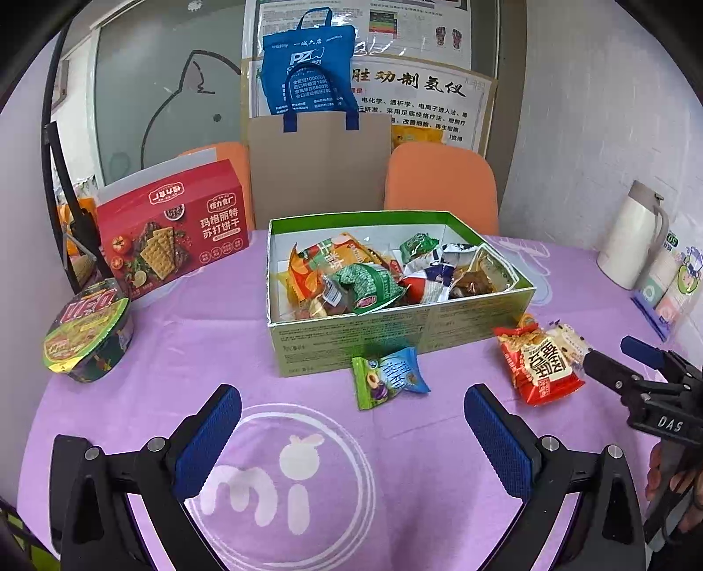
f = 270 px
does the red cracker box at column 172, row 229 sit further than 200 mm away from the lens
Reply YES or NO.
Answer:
YES
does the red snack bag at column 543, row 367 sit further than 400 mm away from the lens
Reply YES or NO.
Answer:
NO
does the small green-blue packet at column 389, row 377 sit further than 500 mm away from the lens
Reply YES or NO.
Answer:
NO
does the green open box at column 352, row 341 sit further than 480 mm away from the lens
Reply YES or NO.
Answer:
NO
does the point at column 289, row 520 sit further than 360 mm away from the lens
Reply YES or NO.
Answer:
NO
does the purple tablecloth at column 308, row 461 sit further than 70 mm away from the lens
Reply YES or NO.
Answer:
YES
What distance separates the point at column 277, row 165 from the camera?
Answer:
685 mm
